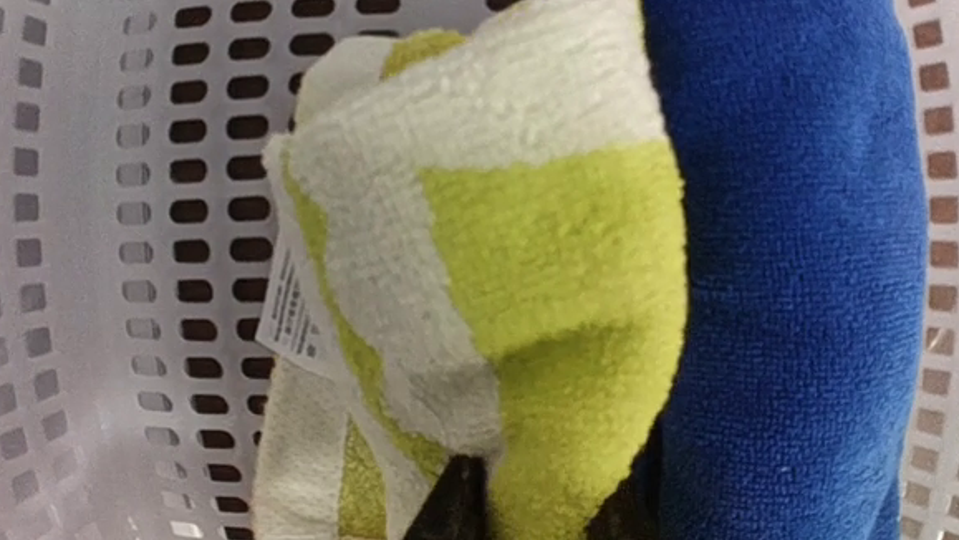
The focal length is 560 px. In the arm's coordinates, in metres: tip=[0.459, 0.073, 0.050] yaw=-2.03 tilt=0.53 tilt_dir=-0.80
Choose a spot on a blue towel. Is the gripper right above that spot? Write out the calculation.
Blue towel: pixel (767, 469)
Spot straight below the gripper: (531, 481)
Gap right in the image: about 0.037 m
Gap up in the image: about 0.005 m
Image right, in the arm's axes = (cos(yaw), sin(yaw)) = (cos(-2.03), sin(-2.03)) = (-0.443, -0.896)
Image up, in the arm's axes = (-sin(yaw), cos(yaw)) = (0.896, -0.443)
Move = gap right * image right + gap up * image up = 0.037 * (-0.443, -0.896) + 0.005 * (0.896, -0.443) = (-0.012, -0.035) m
Goal = tip + move = (0.459, 0.073) + (-0.012, -0.035) = (0.447, 0.038) m
Distance to move = sqrt((-0.012)^2 + (-0.035)^2) = 0.037 m
Lined up (within 0.02 m)? 0.037 >= 0.02, so no
